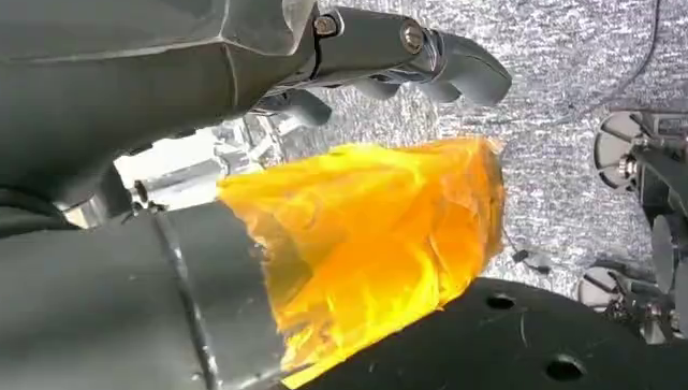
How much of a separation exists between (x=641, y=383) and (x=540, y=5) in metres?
0.539

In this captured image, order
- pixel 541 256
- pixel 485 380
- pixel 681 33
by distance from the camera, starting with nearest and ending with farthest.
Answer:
pixel 485 380 → pixel 681 33 → pixel 541 256

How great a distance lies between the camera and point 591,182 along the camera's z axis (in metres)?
0.540

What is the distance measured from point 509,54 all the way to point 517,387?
55.3 centimetres

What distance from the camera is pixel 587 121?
52.5cm

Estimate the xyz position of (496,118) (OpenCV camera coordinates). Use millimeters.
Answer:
(207, -103, 609)

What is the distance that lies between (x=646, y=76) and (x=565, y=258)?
247mm

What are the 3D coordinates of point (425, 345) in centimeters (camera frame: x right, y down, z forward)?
(2.2, 4.0, 12.1)

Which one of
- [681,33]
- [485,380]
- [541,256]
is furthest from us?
[541,256]

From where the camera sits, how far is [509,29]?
0.569m

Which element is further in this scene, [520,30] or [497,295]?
[520,30]

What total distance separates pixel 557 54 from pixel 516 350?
1.691 feet

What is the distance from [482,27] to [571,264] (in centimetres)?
33.6

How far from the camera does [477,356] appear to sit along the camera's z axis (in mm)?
113

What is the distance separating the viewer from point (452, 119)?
0.657 metres

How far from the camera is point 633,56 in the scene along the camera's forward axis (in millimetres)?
475

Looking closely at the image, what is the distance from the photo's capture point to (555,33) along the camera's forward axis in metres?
0.530

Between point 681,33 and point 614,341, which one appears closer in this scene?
point 614,341

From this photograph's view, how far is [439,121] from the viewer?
67.4 cm

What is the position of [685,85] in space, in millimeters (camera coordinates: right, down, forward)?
(355, -115, 447)

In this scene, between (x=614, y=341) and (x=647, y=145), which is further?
(x=647, y=145)

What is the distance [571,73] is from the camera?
1.725 feet

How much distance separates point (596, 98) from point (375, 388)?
519 millimetres
